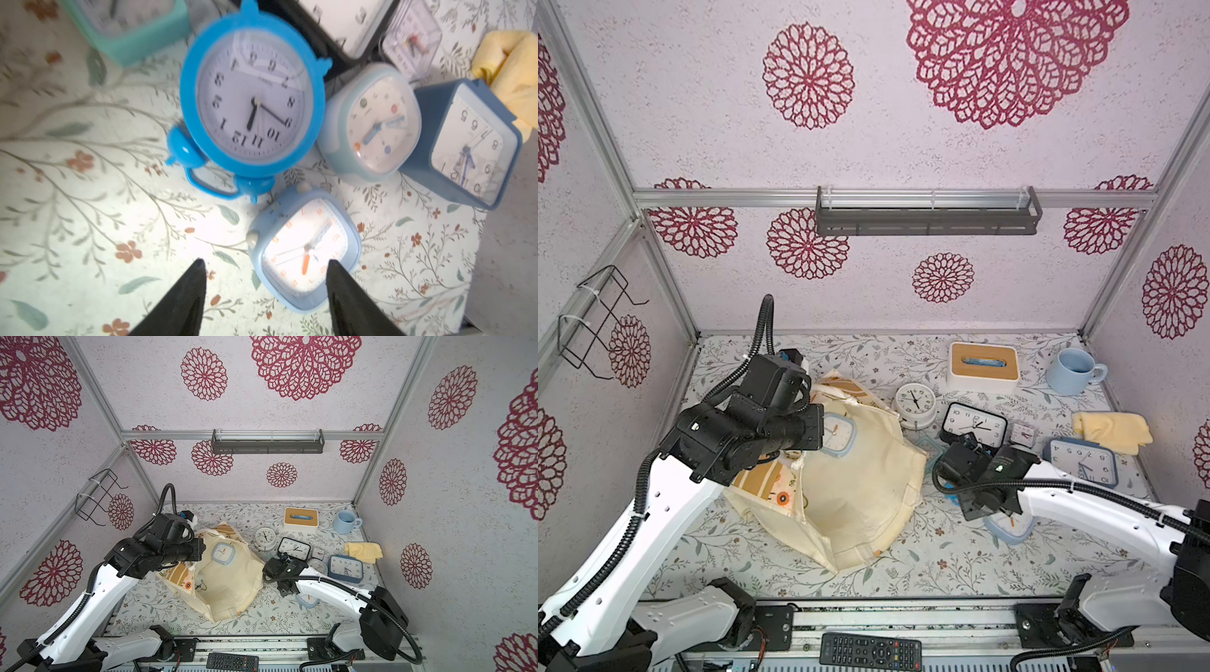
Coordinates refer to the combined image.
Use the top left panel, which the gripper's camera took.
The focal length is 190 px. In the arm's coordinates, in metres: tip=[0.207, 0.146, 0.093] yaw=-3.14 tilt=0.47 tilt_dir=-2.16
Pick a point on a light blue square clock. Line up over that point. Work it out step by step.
Light blue square clock: pixel (306, 249)
Going straight down, the gripper lands at: (242, 213)
Gap right in the image ~ 0.057 m
Gap up in the image ~ -0.031 m
Image right, in the arm's axes = (cos(yaw), sin(yaw)) = (cos(-3.14), sin(-3.14)) = (-1.000, -0.002)
Image up, in the arm's axes = (-sin(yaw), cos(yaw)) = (0.002, -1.000)
Move = gap right * image right + gap up * image up = 0.057 * (-1.000, -0.002) + (-0.031) * (0.002, -1.000) = (-0.057, 0.031) m
New position = tip + move = (0.207, 0.146) + (-0.057, 0.031) = (0.150, 0.177) m
Distance to move = sqrt((-0.057)**2 + 0.031**2) = 0.065 m
Lined up to begin with (within 0.02 m)? 0.065 >= 0.02, so no
